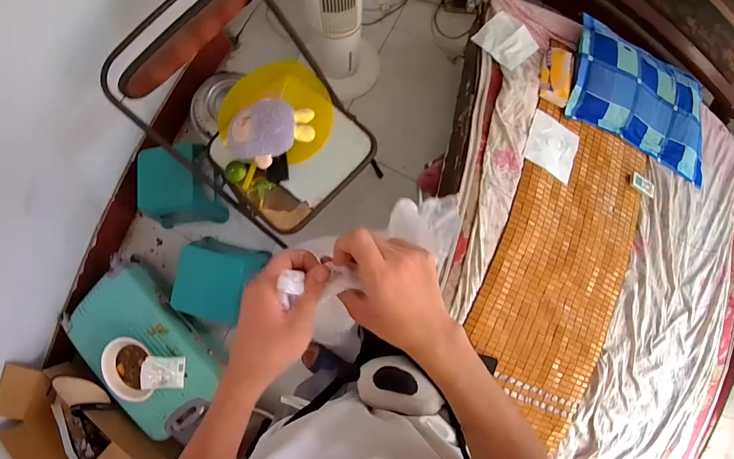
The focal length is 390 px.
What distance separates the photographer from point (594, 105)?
102.3cm

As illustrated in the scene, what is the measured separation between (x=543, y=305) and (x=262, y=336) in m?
0.93

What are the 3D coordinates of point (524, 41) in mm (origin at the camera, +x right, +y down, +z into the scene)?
(510, -562, 1026)

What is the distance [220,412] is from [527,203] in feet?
3.14

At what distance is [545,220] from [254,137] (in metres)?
0.82

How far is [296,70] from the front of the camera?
1.01 metres

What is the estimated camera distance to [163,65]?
0.70m

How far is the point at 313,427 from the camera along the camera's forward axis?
417 millimetres

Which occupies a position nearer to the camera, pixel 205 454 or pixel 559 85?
pixel 205 454

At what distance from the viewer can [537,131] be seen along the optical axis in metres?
1.06

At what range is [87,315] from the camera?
1085mm

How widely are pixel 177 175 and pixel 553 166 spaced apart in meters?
1.17

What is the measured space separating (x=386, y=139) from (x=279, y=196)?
1.965 ft

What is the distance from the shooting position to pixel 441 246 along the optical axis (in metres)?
0.52

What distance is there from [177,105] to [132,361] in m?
0.98

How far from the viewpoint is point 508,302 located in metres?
0.99

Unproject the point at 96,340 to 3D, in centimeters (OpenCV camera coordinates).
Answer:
(-90.6, 38.6, 105.1)

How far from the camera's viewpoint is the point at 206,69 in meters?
1.44

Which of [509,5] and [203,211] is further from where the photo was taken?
[203,211]

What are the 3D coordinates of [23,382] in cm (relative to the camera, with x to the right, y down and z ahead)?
(-123.5, 58.2, 92.9)

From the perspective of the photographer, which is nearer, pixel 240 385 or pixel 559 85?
pixel 240 385
